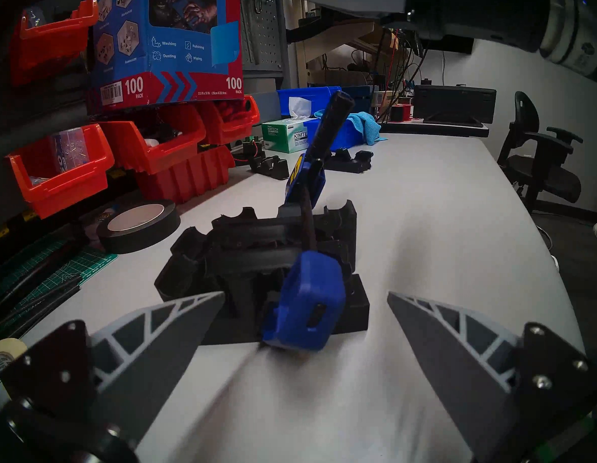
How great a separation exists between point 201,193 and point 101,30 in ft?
0.946

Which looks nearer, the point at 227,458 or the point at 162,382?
the point at 162,382

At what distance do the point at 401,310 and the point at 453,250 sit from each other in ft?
0.588

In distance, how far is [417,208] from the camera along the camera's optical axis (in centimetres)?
31.9

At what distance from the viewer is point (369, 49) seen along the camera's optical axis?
4.712 ft

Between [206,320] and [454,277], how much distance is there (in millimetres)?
204

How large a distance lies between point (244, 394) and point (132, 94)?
0.327 metres

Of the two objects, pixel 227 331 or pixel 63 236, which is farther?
pixel 63 236

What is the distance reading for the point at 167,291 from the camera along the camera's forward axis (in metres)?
0.145

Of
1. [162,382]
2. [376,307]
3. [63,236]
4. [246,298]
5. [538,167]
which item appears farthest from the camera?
[538,167]

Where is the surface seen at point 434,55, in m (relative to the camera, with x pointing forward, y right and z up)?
(1.823, 1.169, 1.518)

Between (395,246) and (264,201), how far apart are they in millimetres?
216

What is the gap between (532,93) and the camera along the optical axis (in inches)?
64.11

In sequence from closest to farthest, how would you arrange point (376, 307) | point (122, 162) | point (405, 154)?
point (376, 307), point (122, 162), point (405, 154)

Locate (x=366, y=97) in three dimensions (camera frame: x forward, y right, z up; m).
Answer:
(0.936, 0.272, 0.538)

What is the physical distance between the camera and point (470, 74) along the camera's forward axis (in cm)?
178.5

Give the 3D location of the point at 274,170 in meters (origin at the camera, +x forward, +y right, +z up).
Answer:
(0.470, -0.047, 0.117)

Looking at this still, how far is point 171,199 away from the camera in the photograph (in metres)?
0.394

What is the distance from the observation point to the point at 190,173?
1.329 ft

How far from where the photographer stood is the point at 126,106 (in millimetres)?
269

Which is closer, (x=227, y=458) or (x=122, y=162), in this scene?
(x=227, y=458)

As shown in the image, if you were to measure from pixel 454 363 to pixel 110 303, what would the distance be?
271 mm

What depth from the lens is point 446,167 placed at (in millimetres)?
457
